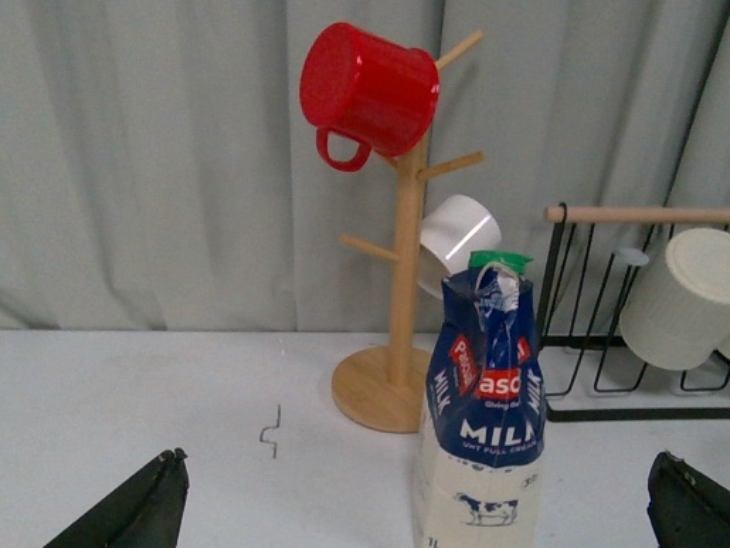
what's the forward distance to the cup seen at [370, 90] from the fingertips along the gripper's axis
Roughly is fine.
30 centimetres.
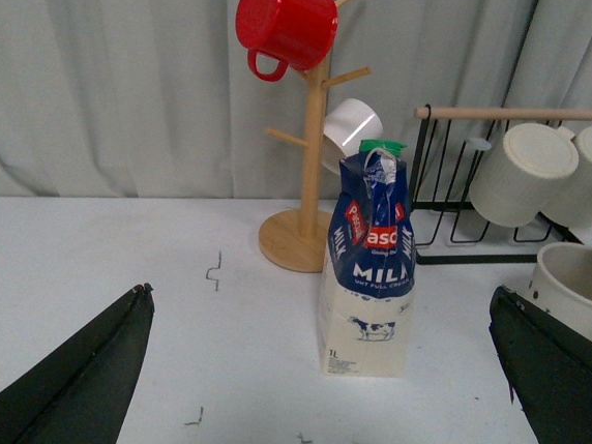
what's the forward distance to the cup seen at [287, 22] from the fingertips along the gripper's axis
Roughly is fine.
30 centimetres.
